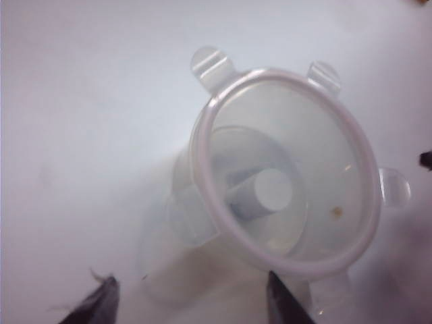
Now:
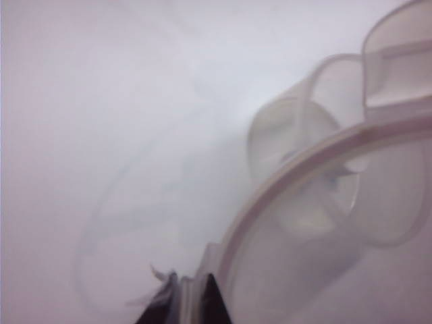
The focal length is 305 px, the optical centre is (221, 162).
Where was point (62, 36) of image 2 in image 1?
out of view
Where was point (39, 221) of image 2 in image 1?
out of view
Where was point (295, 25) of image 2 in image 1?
[207, 23]
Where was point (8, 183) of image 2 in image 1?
out of view
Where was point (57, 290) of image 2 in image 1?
out of view
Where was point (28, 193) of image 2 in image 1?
out of view
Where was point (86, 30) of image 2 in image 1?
out of view
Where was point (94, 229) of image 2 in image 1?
out of view
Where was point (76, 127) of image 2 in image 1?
out of view
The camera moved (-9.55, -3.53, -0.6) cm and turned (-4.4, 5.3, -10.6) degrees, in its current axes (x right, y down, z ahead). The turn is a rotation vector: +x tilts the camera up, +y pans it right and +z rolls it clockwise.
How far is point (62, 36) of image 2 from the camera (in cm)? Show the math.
Match in image 1: out of view, so can't triangulate
Estimated depth ≈ 20.3 cm
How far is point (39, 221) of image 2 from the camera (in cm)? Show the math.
Match in image 1: out of view, so can't triangulate
Estimated depth ≈ 17.6 cm
